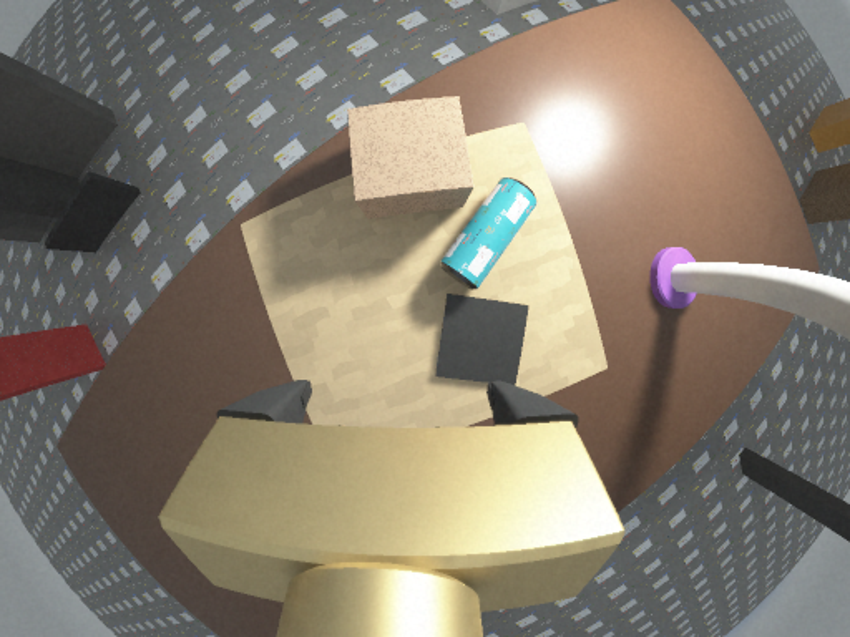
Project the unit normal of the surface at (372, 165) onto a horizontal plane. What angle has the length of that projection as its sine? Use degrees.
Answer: 0
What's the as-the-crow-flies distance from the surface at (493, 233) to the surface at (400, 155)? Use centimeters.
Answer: 12.9
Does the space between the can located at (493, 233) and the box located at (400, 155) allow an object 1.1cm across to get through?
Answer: Yep.
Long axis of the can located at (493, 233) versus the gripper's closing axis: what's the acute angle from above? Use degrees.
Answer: 55
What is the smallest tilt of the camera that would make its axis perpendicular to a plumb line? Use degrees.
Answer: 85
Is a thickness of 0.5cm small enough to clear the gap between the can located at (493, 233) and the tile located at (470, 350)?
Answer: Yep.
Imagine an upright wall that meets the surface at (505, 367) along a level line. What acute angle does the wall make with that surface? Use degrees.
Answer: 90
